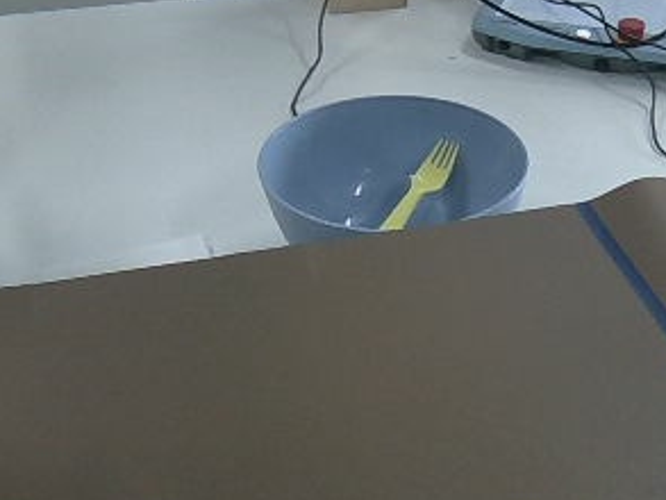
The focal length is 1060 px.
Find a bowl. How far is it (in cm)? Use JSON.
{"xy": [337, 164], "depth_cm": 82.3}
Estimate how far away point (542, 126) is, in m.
1.006
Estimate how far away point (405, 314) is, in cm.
61.6
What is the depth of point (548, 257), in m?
0.662
